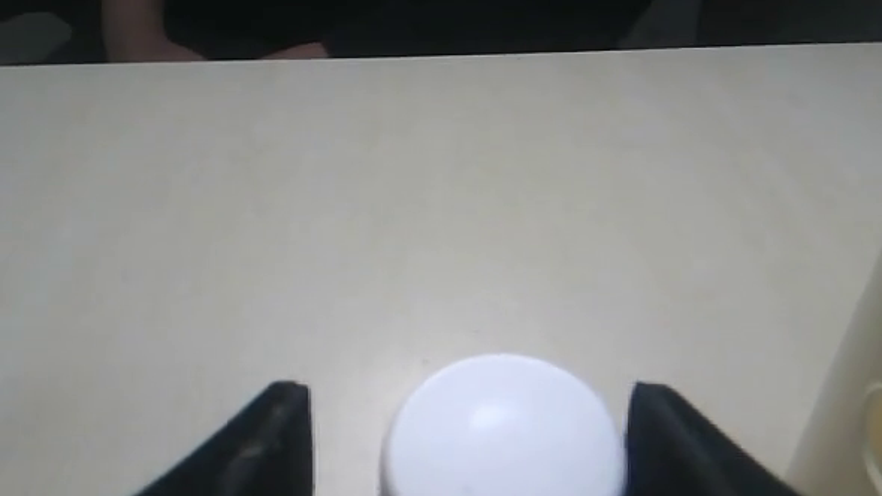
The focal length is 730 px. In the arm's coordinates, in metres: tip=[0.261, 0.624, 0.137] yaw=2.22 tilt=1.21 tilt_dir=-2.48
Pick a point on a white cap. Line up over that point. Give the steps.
White cap: pixel (501, 471)
Where the gripper would land: (472, 433)
Offset right in the image ≈ 0.005 m
Offset up in the image ≈ -0.007 m
Image right, in the arm's axes = (cos(yaw), sin(yaw)) = (cos(2.22), sin(2.22)) = (-0.605, 0.797)
Image up, in the arm's axes = (-sin(yaw), cos(yaw)) = (-0.797, -0.605)
Move = offset right * image right + offset up * image up = 0.005 * (-0.605, 0.797) + (-0.007) * (-0.797, -0.605) = (0.003, 0.008) m
Target = tip + move = (0.261, 0.624) + (0.003, 0.008) = (0.264, 0.632) m
Distance to move = sqrt(0.003^2 + 0.008^2) = 0.009 m
Lined up before the move (within 0.02 m)? 0.009 < 0.02, so yes
